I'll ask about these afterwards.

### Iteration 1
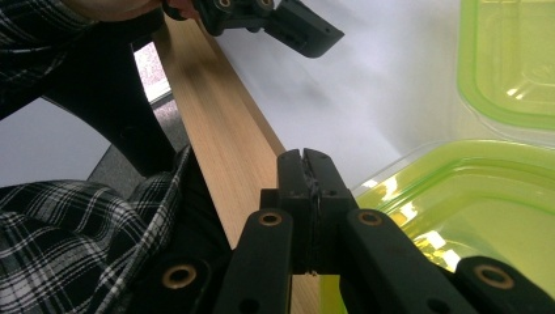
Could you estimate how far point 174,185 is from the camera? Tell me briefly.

The z-distance from the camera to point 174,185 is 25.8 cm.

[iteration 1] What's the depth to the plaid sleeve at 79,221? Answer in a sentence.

In camera coordinates, the plaid sleeve at 79,221 has a depth of 24.1 cm.

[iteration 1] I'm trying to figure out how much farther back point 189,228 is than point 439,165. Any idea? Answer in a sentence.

The depth gap between point 439,165 and the farther point 189,228 is 9.7 cm.


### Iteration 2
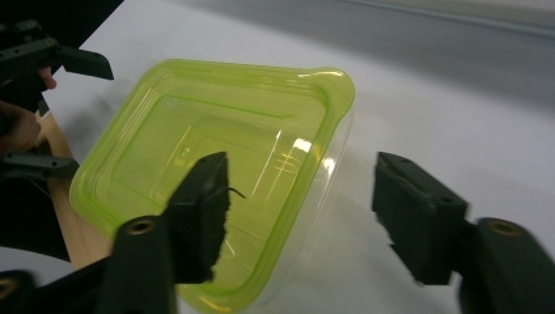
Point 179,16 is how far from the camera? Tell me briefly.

The camera sees point 179,16 at a depth of 32.2 cm.

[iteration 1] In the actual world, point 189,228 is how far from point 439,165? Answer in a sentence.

A straight line from point 189,228 to point 439,165 would be 19.9 cm long.

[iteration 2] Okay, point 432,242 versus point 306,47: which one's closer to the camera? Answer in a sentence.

Between point 432,242 and point 306,47, the lens is nearest to point 432,242.

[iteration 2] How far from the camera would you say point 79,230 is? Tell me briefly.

The depth at point 79,230 is 26.1 cm.

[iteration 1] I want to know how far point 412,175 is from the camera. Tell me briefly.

The z-distance from the camera to point 412,175 is 15.2 cm.

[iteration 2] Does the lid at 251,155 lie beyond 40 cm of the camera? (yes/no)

no

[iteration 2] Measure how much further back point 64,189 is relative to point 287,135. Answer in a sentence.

The distance from the camera to point 64,189 exceeds that to point 287,135 by 11.5 cm.

